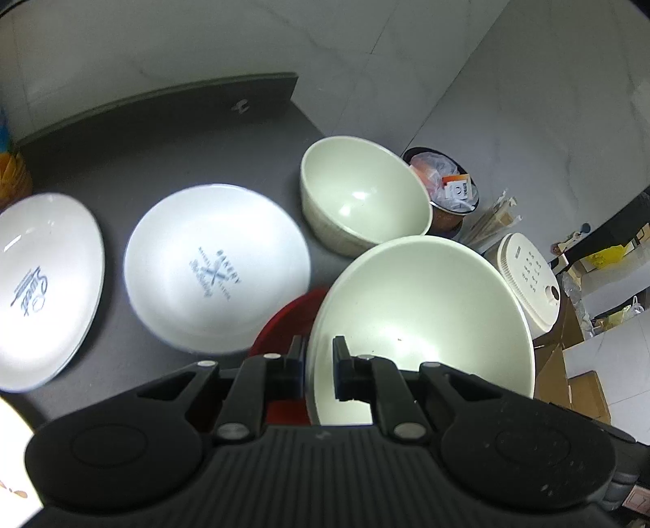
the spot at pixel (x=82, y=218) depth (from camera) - 22 centimetres
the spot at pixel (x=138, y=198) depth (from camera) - 29 centimetres
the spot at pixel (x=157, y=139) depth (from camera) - 34 centimetres
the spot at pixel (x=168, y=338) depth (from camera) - 21 centimetres
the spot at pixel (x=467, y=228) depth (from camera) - 80 centimetres
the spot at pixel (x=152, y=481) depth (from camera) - 4 centimetres
